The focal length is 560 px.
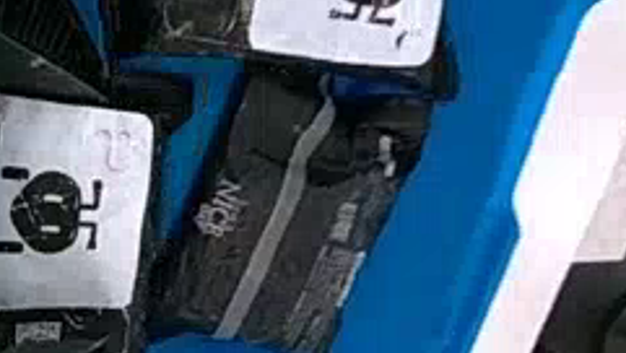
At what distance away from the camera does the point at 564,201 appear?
35.4cm

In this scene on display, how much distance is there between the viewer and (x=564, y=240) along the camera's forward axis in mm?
373

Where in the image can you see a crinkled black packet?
(45, 206)

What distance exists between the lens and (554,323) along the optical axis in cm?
191.6

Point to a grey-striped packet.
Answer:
[287, 219]

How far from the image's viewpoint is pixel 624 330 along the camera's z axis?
84.24 inches

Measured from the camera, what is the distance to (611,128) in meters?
0.352

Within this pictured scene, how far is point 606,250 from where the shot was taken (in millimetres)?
1914
